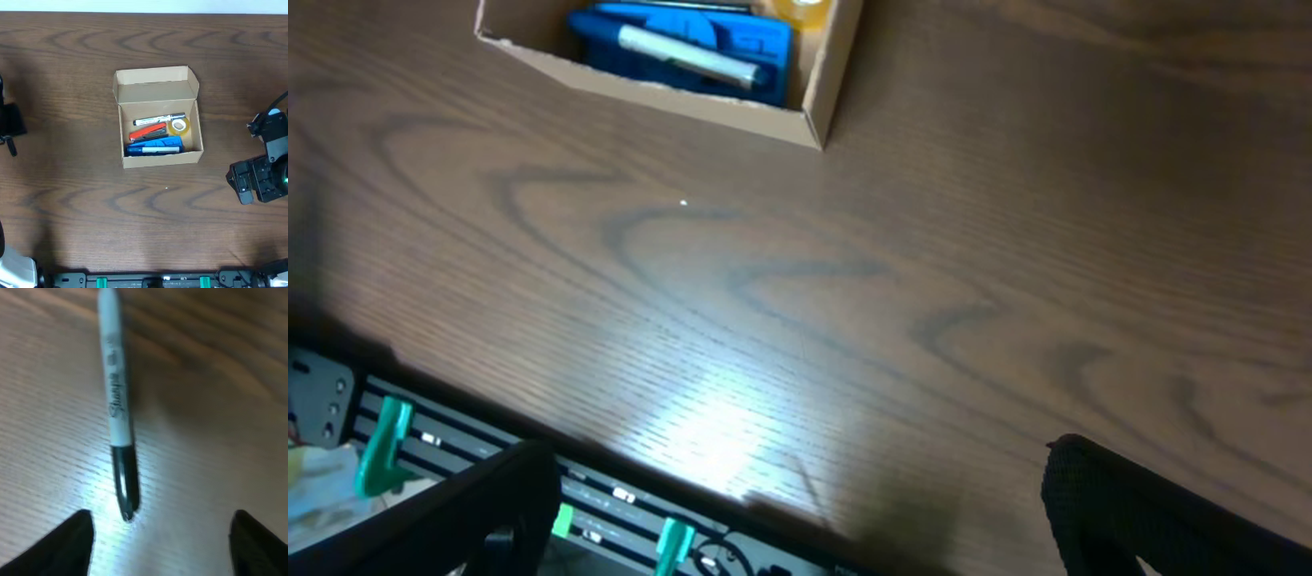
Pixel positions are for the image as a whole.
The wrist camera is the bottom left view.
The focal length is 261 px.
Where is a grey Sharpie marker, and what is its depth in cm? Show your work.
Location: (115, 401)
Opposite edges: (108, 405), (128, 403)
Size in pixels = sqrt((128 - 108)**2 + (405 - 403)**2) = 20 px
Real size ~ 1.1 cm
Depth = focal length * real size / size in pixels = 261 * 1.1 / 20 = 14.4 cm
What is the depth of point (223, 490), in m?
0.169
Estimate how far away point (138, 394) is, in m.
0.155
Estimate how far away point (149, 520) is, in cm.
17.4
